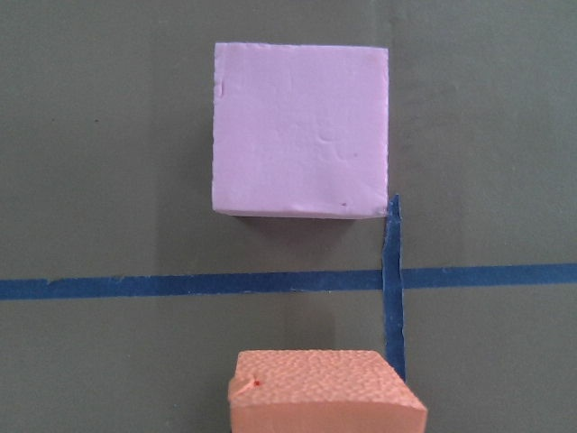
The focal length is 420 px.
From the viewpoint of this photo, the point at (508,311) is 207 mm away.
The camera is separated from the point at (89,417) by 198 mm.
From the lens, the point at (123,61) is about 205 mm away.
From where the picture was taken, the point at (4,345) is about 198 mm away.
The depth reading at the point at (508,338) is 206 mm.
